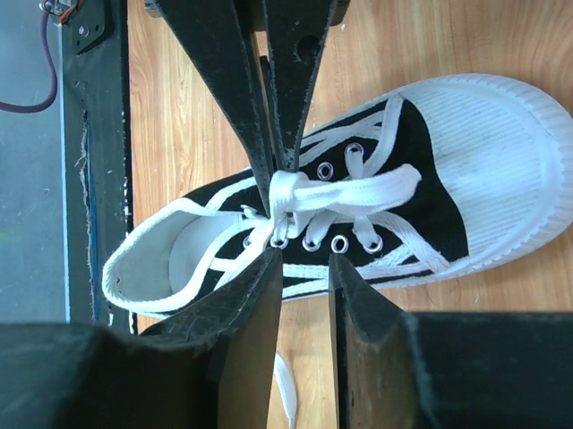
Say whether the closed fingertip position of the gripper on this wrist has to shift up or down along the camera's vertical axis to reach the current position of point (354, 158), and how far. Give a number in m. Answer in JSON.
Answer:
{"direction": "up", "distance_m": 0.042}

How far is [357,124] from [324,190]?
0.057 metres

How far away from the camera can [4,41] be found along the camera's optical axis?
596 millimetres

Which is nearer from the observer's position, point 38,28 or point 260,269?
point 260,269

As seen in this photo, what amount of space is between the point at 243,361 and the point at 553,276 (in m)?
0.145

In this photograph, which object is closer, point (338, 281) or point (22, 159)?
point (338, 281)

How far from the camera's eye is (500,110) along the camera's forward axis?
0.452ft

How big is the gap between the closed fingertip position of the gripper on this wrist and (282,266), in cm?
2.5

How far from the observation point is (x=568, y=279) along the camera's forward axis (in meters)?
0.154

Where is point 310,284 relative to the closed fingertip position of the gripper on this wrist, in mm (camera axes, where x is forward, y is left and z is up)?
(24, -4, -14)

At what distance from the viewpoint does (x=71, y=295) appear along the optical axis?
441 millimetres

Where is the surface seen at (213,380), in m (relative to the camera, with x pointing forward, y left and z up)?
(0.062, 0.011, -0.026)

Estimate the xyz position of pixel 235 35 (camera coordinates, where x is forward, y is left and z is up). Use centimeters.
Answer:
(10.3, 1.4, 4.8)

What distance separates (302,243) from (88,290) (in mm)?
331

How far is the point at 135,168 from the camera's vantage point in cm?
37.0

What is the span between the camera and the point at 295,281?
17.5 centimetres

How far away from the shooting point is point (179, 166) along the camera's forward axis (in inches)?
12.92

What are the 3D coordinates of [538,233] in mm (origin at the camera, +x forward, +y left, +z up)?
(132, -92, -7)

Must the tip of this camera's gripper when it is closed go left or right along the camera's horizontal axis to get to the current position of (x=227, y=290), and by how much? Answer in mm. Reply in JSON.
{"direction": "left", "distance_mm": 23}

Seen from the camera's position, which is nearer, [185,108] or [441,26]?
[441,26]

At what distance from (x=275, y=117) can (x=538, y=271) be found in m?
0.133

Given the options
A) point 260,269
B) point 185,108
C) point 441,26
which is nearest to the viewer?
point 260,269

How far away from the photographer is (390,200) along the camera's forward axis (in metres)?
0.124

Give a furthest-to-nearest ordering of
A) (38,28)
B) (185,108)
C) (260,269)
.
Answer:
(38,28) → (185,108) → (260,269)

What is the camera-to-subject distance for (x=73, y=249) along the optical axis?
17.31 inches

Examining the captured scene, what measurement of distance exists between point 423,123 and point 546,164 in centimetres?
4.9
